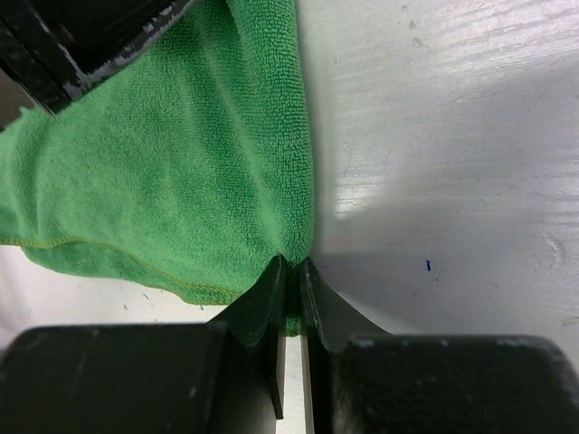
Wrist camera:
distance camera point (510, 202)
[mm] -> 105
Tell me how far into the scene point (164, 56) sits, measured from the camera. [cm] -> 14.2
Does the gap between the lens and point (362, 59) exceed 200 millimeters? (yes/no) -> no
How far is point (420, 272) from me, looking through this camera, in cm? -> 12.7
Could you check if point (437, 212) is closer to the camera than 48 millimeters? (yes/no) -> no
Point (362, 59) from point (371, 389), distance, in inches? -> 4.3
